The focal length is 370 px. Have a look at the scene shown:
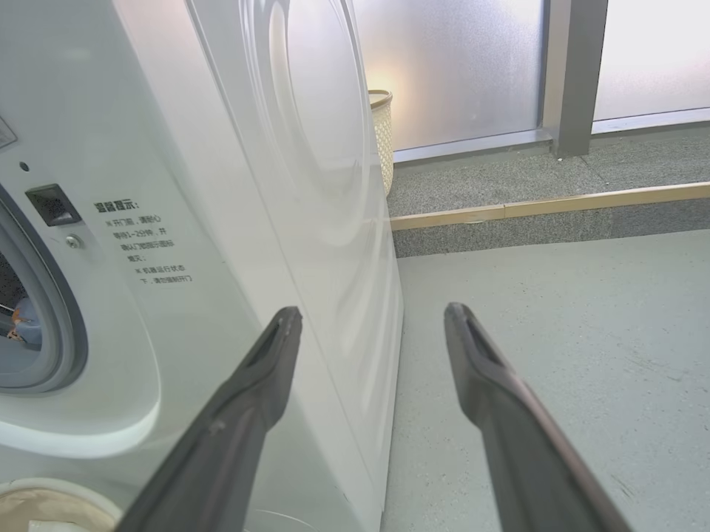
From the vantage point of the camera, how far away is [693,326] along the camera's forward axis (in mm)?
613

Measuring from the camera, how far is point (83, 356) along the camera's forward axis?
0.295m

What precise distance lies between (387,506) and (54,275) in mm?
472

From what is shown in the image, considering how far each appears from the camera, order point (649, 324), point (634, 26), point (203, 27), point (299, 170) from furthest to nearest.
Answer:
point (634, 26)
point (649, 324)
point (299, 170)
point (203, 27)

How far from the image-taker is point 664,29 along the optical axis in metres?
0.857

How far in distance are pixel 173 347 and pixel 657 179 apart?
103.7 centimetres

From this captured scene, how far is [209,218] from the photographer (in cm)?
17.5

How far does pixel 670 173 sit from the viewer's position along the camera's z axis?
81.7cm

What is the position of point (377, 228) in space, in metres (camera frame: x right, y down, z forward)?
(0.033, -0.056, 0.548)

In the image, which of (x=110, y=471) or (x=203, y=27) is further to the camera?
(x=110, y=471)

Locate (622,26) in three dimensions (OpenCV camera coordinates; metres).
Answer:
(0.678, -0.612, 0.868)

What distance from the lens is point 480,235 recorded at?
3.009 ft

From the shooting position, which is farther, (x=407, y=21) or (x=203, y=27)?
(x=407, y=21)

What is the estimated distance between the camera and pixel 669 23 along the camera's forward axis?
84.6 centimetres

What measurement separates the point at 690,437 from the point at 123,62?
0.719 m

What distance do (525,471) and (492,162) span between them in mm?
1116

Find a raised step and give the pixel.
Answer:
(603, 214)

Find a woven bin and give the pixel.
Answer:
[381, 133]

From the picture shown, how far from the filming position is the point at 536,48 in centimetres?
92.7
